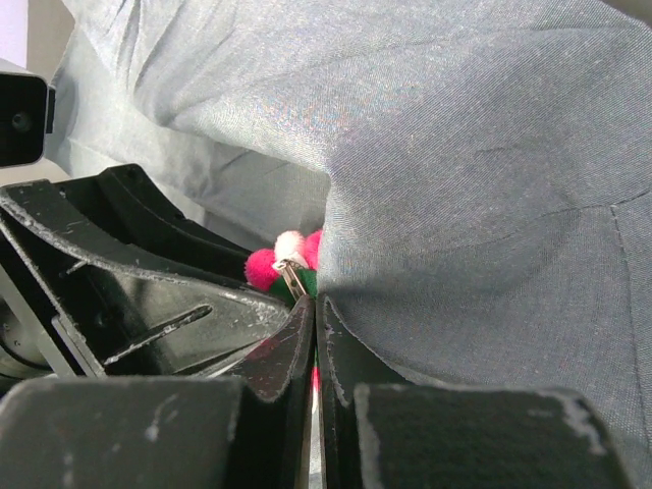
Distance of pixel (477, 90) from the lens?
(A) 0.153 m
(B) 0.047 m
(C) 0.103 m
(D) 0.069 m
C
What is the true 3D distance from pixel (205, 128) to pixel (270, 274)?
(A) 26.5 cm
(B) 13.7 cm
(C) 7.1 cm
C
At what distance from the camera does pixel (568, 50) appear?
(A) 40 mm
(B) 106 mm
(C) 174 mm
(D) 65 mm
B
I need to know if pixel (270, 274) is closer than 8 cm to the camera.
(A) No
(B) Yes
A
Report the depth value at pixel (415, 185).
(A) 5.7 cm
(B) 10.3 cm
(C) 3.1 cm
B
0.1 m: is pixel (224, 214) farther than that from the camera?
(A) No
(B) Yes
B
